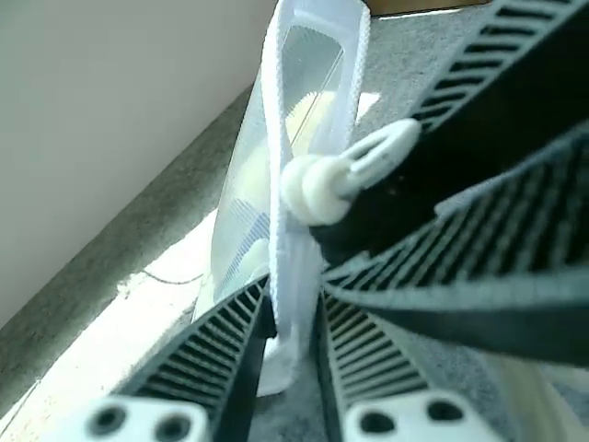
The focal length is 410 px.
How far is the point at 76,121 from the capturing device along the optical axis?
0.412 m

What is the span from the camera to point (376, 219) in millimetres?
85

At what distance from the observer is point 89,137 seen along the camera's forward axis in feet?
1.394

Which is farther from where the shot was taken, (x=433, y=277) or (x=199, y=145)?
(x=199, y=145)

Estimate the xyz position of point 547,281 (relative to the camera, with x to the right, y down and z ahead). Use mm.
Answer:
(29, 7, 48)

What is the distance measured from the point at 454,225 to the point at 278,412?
194 millimetres

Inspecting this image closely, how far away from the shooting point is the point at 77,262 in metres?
0.431

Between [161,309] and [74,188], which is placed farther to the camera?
[74,188]

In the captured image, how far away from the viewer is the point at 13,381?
34.4 centimetres

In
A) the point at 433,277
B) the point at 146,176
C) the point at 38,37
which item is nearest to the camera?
the point at 433,277

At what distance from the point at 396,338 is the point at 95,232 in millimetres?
430

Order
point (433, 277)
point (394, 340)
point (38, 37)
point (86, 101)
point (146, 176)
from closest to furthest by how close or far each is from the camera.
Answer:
point (433, 277)
point (394, 340)
point (38, 37)
point (86, 101)
point (146, 176)

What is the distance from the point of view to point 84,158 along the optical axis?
0.426m

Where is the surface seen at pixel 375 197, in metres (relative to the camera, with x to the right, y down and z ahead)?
(0.016, -0.005, 0.085)

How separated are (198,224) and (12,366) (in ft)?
0.654

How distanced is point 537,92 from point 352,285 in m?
0.049

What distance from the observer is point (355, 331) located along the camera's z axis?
0.333 ft

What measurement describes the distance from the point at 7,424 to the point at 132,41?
0.361 m

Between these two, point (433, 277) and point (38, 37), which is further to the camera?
point (38, 37)

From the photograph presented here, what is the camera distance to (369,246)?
85 millimetres

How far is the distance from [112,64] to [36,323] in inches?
10.29

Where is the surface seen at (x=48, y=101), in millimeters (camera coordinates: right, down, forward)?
(-232, -112, 391)

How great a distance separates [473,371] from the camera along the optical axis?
0.198 metres
